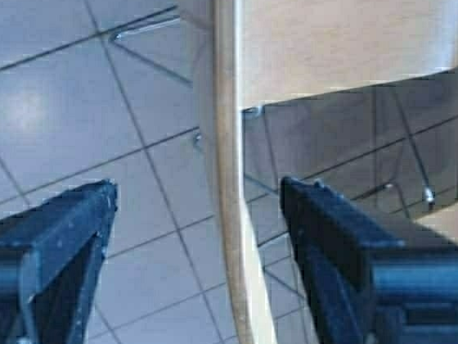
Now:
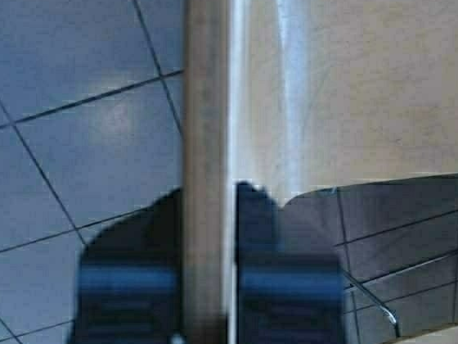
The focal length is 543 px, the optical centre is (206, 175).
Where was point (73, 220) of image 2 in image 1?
[19, 186]
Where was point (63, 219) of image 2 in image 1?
[10, 186]
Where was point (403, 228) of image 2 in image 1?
[328, 171]
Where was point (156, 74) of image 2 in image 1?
[92, 33]
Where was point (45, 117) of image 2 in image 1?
out of view
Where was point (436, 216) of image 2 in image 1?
[354, 157]
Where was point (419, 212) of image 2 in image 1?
[340, 154]
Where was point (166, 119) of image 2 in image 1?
[107, 77]
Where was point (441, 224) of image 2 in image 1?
[359, 164]
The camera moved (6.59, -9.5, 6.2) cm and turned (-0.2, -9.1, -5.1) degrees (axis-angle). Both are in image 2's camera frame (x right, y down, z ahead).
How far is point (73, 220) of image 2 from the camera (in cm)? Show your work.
Match in image 1: (19, 186)
Lens distortion: small
Corrected for the turn = (19, 186) rotated by (0.2, 9.1, 5.1) degrees = (111, 171)
Shift in y = 171 - 220 = -49 px
Pixels from centre = 171 - 175 = -4 px
Depth = (focal length * move down - pixels from centre * move ahead) / shift = (543 * (-9.5) - (-4) * 6.2) / (-49) = (-5158.5 - (-24.8)) / (-49) = -5133.7 / (-49) = 104.8 cm
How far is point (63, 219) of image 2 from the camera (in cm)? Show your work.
Match in image 1: (10, 186)
Lens distortion: small
Corrected for the turn = (10, 186) rotated by (0.2, 9.1, 5.1) degrees = (103, 171)
Shift in y = 171 - 219 = -48 px
Pixels from centre = 171 - 175 = -4 px
Depth = (focal length * move down - pixels from centre * move ahead) / shift = (543 * (-9.5) - (-4) * 6.2) / (-48) = (-5158.5 - (-24.8)) / (-48) = -5133.7 / (-48) = 107.0 cm
